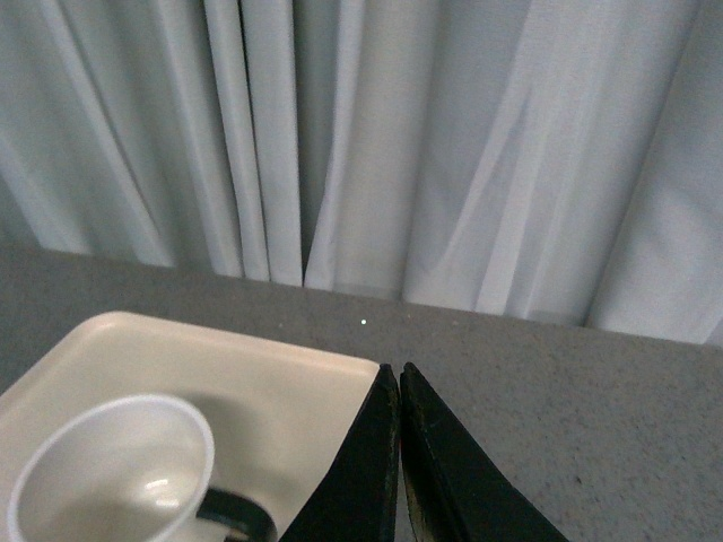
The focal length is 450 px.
Would pixel (228, 61) be more than 7 inches from the camera in this shot?
1. Yes
2. No
Answer:
1
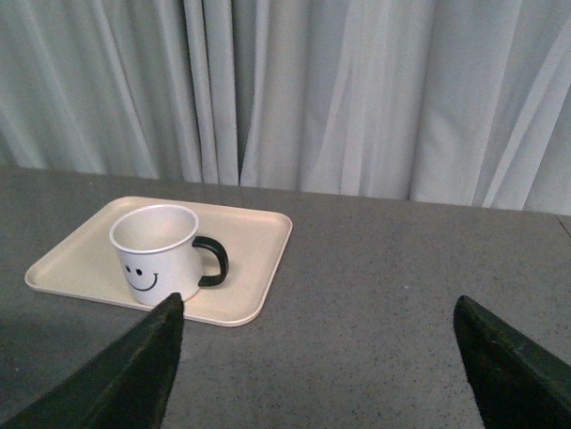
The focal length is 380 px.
Would pixel (399, 23) be more than 40 inches from the camera in this shot?
1. Yes
2. No
Answer:
2
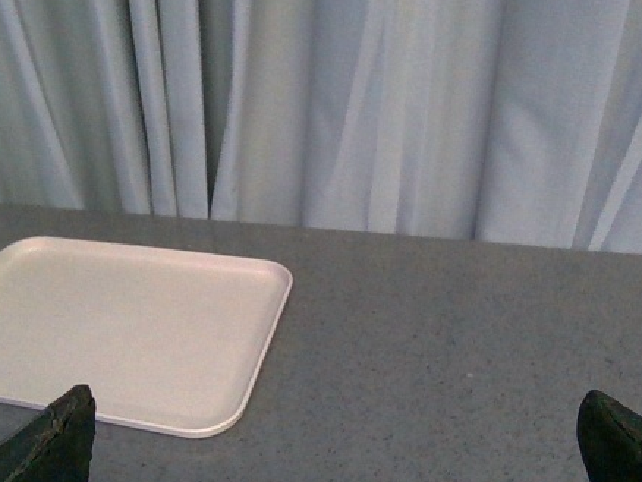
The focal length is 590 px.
Would pixel (409, 147) be more than 40 inches from the camera in this shot?
1. Yes
2. No
Answer:
2
